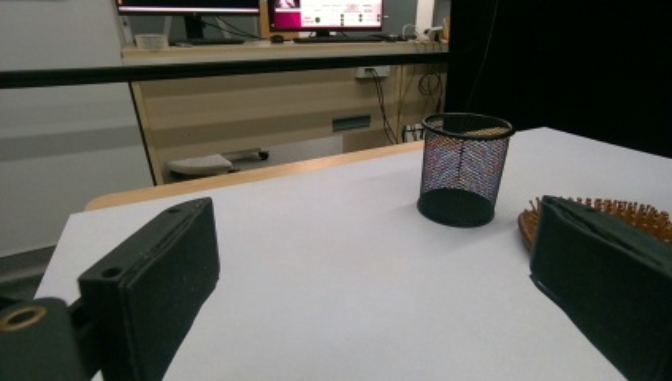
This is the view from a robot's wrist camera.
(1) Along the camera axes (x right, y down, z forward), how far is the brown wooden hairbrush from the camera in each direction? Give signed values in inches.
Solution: (12.0, 1.0, 13.4)
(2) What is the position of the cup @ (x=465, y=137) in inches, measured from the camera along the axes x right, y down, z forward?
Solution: (4.5, -1.9, 12.1)
